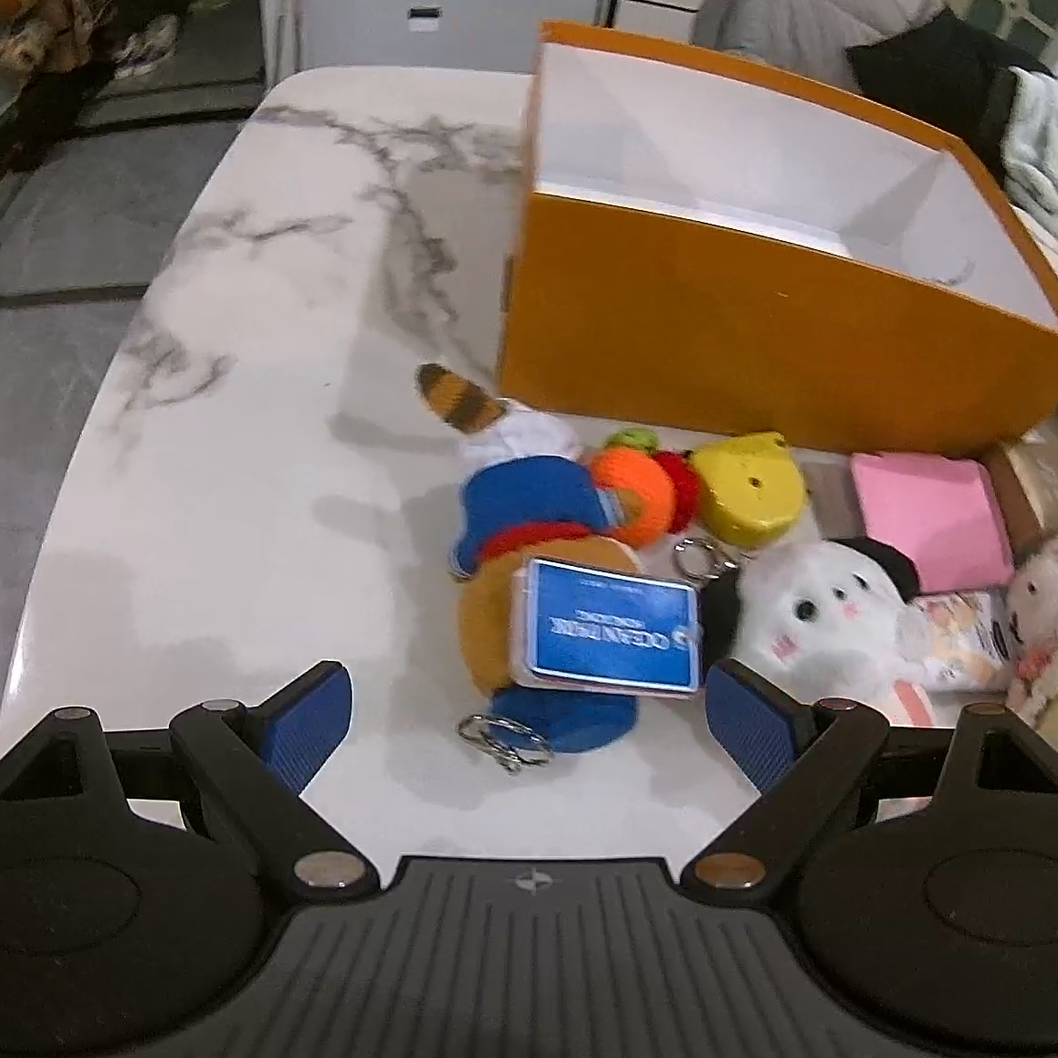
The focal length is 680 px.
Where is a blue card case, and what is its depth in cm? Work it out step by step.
Location: (606, 633)
Edge pixels: (602, 692), (611, 572)
Size in pixels = sqrt((611 - 602)^2 + (692 - 572)^2) = 120 px
True size: about 3.5 cm
Depth = focal length * true size / size in pixels = 680 * 3.5 / 120 = 19.8 cm
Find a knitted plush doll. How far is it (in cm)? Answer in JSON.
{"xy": [533, 529], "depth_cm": 21.4}
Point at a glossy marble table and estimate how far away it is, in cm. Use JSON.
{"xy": [214, 446], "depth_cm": 26.9}
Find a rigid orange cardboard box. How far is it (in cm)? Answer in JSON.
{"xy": [761, 337], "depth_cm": 23.7}
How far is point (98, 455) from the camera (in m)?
0.260
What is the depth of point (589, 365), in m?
0.262
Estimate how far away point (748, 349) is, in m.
0.244
